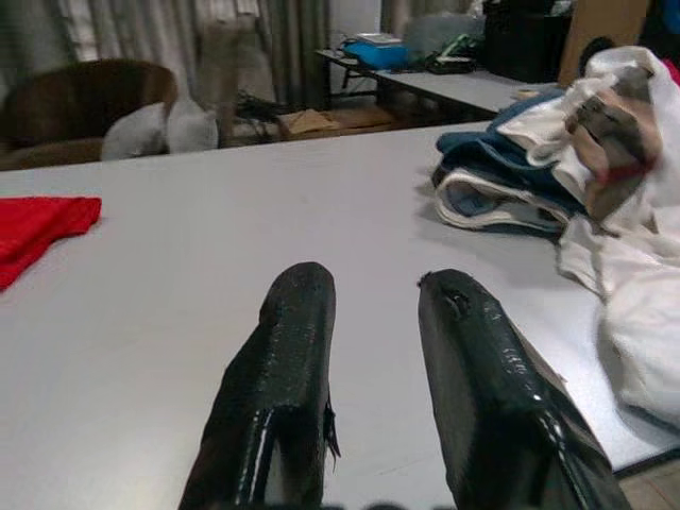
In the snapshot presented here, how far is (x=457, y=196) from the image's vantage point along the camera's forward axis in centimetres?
48.6

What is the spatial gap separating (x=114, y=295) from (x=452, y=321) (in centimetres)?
37.5

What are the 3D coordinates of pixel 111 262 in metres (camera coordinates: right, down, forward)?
(-0.232, 0.007, 0.429)

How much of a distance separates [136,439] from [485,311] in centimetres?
25.2

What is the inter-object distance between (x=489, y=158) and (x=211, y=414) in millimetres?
468

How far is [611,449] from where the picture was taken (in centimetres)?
24.2

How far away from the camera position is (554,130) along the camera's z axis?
436 millimetres

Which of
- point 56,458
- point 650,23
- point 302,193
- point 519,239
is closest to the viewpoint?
point 56,458

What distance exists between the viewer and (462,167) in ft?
1.628

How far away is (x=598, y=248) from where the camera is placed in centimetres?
39.5

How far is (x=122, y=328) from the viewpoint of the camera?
1.120ft

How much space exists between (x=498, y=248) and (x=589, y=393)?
189mm

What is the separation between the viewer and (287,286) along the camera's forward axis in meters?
0.087

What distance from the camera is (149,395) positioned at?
28.2 cm

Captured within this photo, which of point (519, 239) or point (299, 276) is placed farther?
point (519, 239)

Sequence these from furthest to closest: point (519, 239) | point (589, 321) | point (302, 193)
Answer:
point (302, 193) → point (519, 239) → point (589, 321)

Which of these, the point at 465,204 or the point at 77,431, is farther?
the point at 465,204

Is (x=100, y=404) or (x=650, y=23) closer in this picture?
(x=100, y=404)

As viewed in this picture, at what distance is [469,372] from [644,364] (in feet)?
0.886

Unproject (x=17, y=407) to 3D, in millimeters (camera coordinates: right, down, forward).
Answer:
(-209, 96, 276)

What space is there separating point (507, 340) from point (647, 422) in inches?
10.17

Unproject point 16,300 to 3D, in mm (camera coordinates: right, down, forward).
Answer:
(-287, 38, 378)

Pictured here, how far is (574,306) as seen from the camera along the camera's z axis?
13.97 inches
